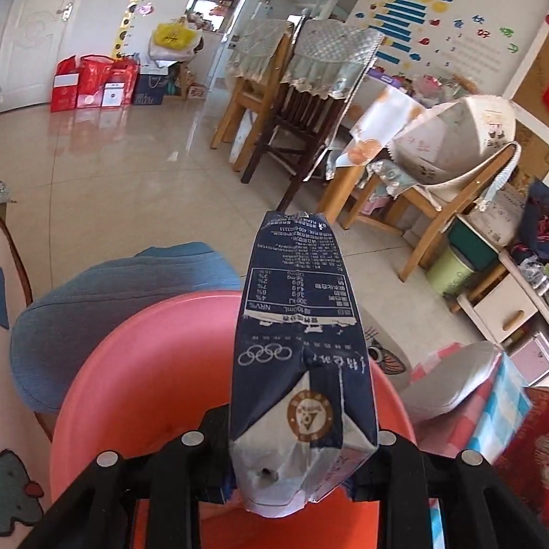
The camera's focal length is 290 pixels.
Which half of the photo, left or right, would you crop off to keep the part of the pink plastic basin at <137, 380>?
right
To bring the blue cushion at <104, 309> to the middle of the view, should the image content be dragged right or left?
right
